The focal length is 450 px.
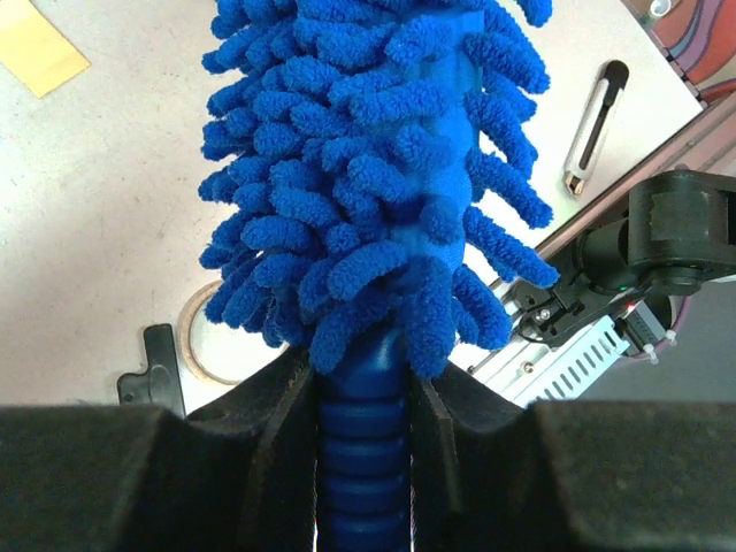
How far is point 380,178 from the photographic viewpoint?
9.2 centimetres

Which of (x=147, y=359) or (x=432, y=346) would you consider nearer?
(x=432, y=346)

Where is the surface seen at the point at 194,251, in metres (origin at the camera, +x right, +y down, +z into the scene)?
(-0.145, -0.020, 0.378)

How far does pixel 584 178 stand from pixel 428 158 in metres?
0.42

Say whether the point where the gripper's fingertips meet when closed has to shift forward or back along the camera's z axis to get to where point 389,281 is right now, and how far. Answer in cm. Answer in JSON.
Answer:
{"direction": "back", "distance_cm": 4.8}

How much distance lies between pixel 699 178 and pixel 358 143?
1.071 feet

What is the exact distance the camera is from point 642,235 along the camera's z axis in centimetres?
33.0

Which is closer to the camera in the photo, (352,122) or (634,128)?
(352,122)

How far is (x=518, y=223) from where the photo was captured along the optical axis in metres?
0.44

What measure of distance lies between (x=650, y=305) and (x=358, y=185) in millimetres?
465

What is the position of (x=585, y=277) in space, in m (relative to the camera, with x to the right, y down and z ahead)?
(0.207, 0.002, 0.427)

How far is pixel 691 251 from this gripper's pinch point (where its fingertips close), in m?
0.28

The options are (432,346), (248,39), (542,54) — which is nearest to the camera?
(432,346)

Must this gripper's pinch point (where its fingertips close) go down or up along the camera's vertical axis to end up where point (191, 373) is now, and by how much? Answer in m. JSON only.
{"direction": "down", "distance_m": 0.060}

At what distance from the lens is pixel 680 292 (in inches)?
13.28

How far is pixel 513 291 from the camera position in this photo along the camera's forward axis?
424 millimetres

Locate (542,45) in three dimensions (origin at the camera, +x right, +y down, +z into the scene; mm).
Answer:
(187, -247, 480)

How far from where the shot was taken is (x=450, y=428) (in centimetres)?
6.5

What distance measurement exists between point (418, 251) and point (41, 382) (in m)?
0.36

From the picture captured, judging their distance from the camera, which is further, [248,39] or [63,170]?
[63,170]

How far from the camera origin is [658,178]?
0.33 m

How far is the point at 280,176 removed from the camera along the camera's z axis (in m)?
0.10

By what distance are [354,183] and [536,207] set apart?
4.3 cm

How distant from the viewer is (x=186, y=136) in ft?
1.28

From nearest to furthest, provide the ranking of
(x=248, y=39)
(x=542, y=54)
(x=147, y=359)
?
(x=248, y=39)
(x=147, y=359)
(x=542, y=54)

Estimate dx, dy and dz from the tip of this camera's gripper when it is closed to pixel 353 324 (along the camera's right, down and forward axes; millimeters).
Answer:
(-1, -7, -50)

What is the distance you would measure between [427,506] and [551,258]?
1.290 ft
